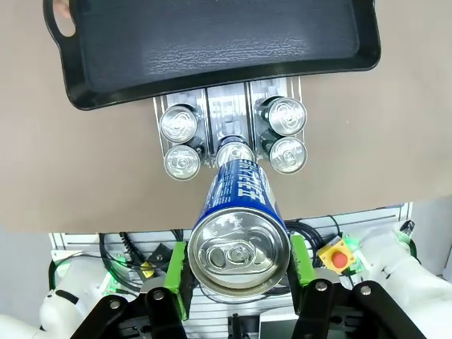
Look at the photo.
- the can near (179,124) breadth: 5.2 centimeters
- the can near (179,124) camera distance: 39.3 centimeters
